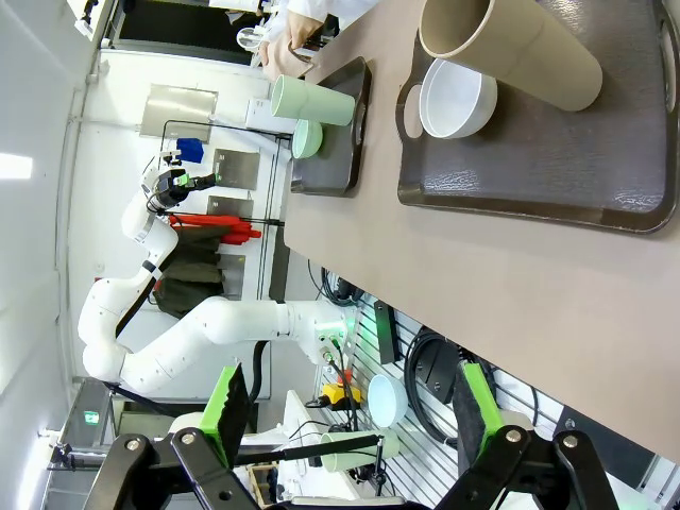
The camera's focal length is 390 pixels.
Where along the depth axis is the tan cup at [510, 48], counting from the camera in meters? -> about 0.22 m
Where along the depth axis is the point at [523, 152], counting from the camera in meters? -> about 0.36 m
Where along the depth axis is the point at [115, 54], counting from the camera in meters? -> about 3.41 m
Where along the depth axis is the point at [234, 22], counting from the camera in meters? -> about 3.54 m
